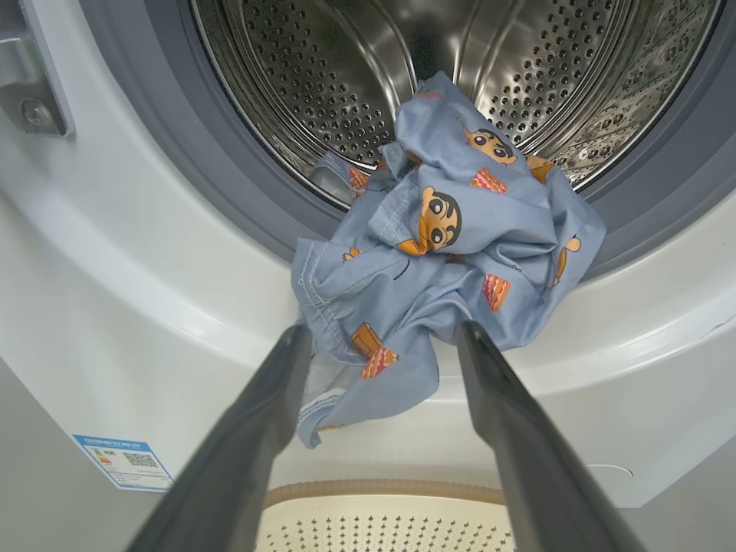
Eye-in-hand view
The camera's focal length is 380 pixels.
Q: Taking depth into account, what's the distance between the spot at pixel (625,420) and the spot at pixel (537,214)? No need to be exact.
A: 20 cm.
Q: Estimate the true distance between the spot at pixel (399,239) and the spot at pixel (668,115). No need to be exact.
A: 18 cm.
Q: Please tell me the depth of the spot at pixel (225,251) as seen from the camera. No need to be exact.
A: 21 cm.
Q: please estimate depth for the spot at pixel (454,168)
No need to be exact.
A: 20 cm.
